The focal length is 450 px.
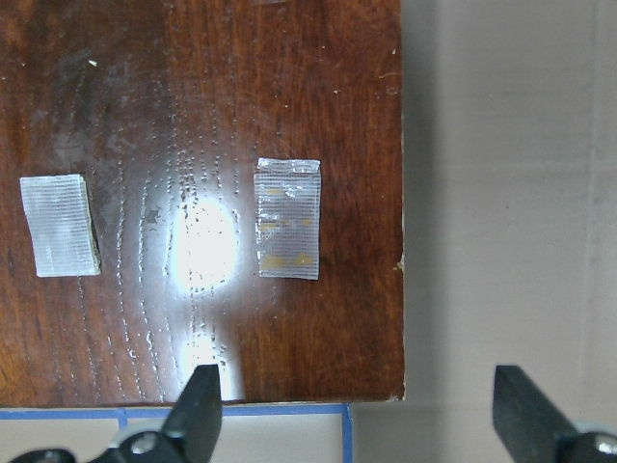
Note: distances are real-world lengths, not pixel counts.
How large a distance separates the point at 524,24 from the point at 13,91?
40.5 cm

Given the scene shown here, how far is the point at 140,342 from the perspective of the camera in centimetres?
24.3

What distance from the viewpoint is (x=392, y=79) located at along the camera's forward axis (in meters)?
0.218

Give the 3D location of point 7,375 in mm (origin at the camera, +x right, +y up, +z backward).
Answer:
(-170, -80, -248)

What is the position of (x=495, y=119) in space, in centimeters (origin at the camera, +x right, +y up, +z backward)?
(17.2, 10.7, -41.7)

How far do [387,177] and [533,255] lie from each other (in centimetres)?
28.0

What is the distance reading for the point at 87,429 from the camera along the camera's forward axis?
18.99 inches

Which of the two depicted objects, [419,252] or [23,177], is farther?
[419,252]

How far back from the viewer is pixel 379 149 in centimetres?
22.3

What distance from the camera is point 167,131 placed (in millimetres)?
226

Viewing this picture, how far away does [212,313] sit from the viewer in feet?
0.785

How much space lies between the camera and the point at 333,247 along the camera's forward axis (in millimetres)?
232

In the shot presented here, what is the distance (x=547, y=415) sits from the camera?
0.375ft

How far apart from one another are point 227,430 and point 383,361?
0.305 meters

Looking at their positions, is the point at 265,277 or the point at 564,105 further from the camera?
the point at 564,105

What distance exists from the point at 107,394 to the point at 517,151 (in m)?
0.390

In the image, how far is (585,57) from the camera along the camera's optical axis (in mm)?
407

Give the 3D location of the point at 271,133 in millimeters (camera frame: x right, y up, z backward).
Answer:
(-20, 50, -224)

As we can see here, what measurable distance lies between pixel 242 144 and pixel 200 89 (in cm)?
3.4

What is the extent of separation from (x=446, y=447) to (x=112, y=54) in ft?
1.535

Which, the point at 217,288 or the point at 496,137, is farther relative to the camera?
the point at 496,137
